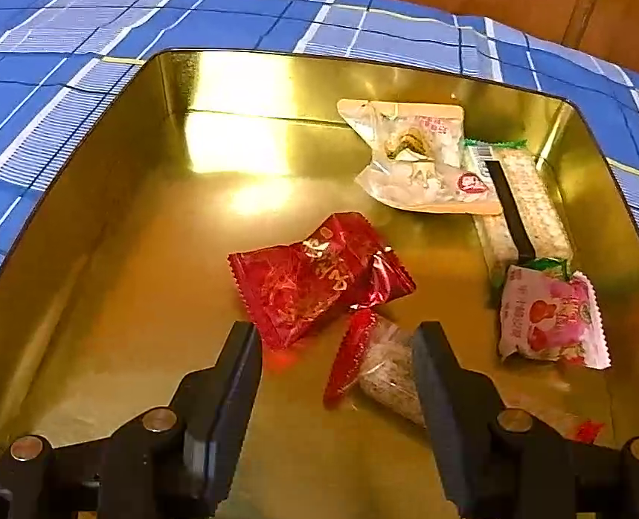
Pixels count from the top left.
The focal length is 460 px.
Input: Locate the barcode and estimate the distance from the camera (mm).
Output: (481, 154), 261 millimeters
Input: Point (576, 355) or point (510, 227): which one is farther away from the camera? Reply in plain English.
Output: Depth comparison of point (576, 355) and point (510, 227): the farther is point (510, 227).
